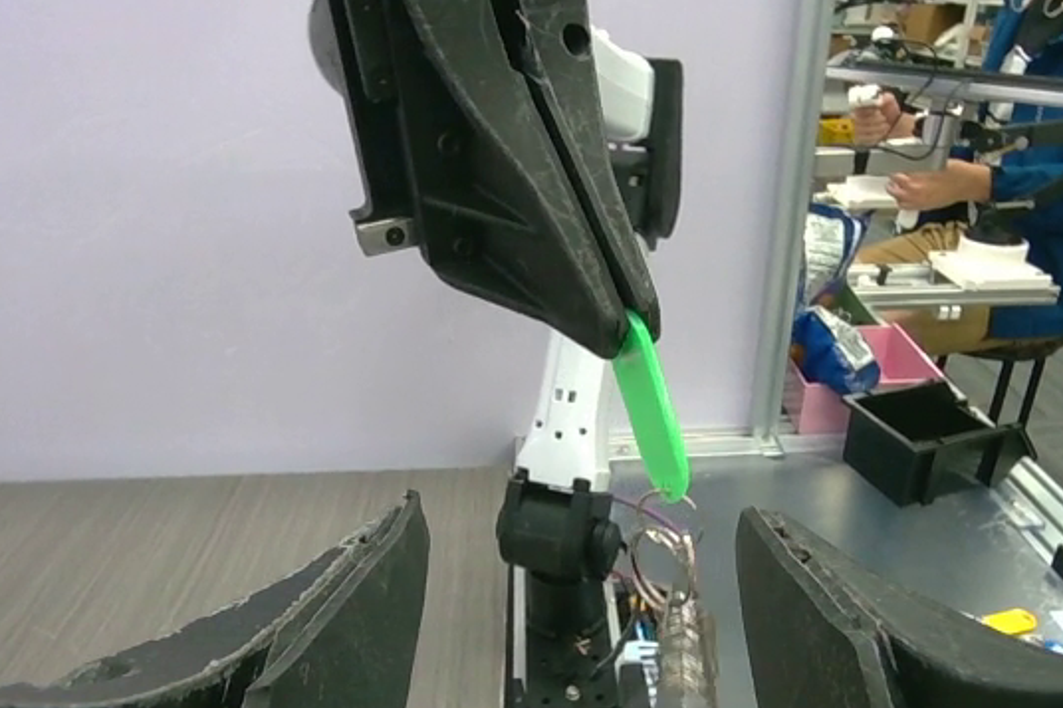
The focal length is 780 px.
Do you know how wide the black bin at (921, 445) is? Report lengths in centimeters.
17.9
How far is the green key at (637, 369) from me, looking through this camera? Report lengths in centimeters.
18.5
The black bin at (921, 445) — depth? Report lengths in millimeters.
765
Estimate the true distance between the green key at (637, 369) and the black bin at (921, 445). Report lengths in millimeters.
656
